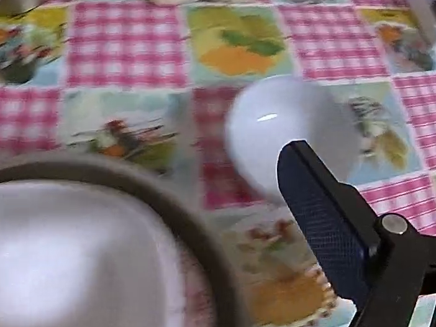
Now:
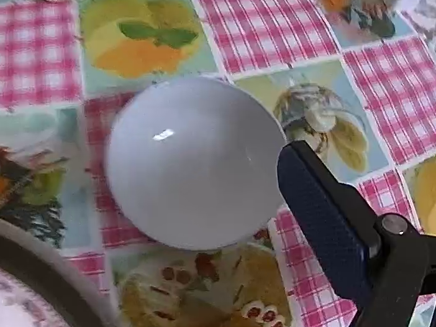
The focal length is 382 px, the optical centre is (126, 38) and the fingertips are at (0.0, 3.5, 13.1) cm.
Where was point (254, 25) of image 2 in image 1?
[326, 46]
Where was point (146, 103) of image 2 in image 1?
[254, 93]
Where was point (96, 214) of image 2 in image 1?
[199, 181]
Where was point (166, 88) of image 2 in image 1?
[271, 82]
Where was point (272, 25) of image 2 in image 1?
[340, 48]
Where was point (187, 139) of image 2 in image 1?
[288, 125]
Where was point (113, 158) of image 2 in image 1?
[230, 133]
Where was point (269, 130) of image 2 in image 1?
[344, 127]
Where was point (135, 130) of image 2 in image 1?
[246, 113]
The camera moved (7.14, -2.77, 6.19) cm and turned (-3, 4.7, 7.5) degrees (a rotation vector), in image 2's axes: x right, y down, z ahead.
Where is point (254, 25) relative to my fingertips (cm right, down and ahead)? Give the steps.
Match in image 1: (326, 46)
Lens distortion: too large to triangulate
Depth by eye ≈ 35.1 cm
Right of the camera ≈ 12.3 cm
Down from the camera ≈ -1.2 cm
From the fingertips = (right, down, depth) − fingertips = (12.3, -1.2, 35.1) − (0.0, 3.5, 13.1) = (12.3, -4.7, 22.0) cm
Is that point where the fingertips would close? no
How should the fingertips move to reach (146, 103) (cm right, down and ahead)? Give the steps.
Match in image 1: (254, 93)
Lens distortion: too large to triangulate
Depth by eye ≈ 24.8 cm
Right of the camera = (x − centre x) × depth ÷ focal length = (146 − 126) × 24.8 ÷ 382 = 1.3 cm
Down from the camera = (y − centre y) × depth ÷ focal length = (103 − 38) × 24.8 ÷ 382 = 4.2 cm
From the fingertips = (right, down, depth) − fingertips = (1.3, 4.2, 24.8) − (0.0, 3.5, 13.1) = (1.3, 0.7, 11.7) cm
Is that point where the fingertips would close? no
